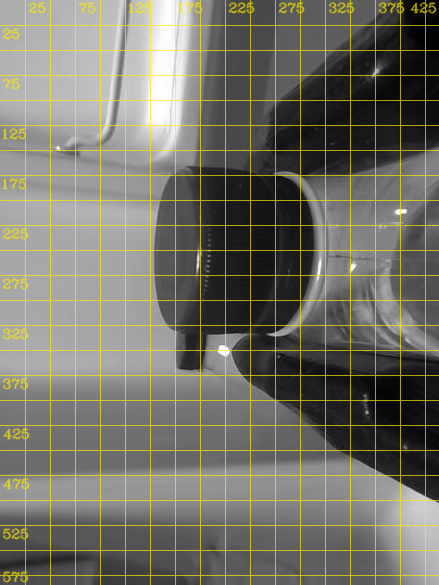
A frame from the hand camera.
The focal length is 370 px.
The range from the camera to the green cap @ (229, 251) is 60mm.
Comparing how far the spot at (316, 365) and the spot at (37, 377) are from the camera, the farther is the spot at (37, 377).
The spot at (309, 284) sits 67mm from the camera.
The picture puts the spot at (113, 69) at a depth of 176mm.
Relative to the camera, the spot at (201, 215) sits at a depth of 59mm.
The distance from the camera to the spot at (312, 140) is 66mm.
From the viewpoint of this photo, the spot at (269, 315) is 68mm away.
